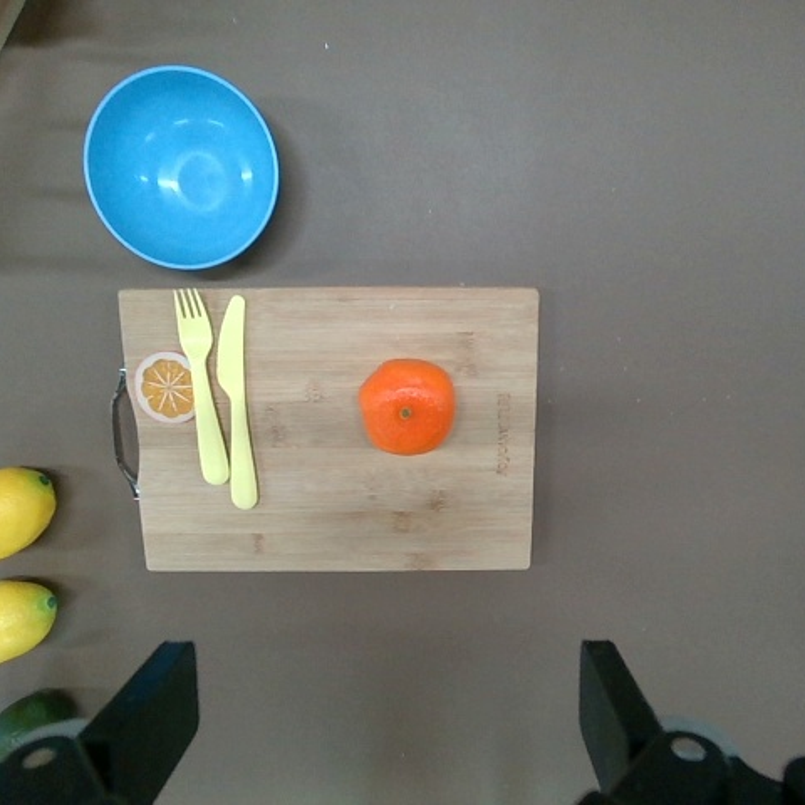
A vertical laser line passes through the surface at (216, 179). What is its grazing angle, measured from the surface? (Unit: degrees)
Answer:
87 deg.
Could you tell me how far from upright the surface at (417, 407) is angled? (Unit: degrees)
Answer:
84 deg.
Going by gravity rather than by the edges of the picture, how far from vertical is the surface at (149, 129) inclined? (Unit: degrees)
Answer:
47 deg.
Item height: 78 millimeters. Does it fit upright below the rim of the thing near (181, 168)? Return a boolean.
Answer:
False
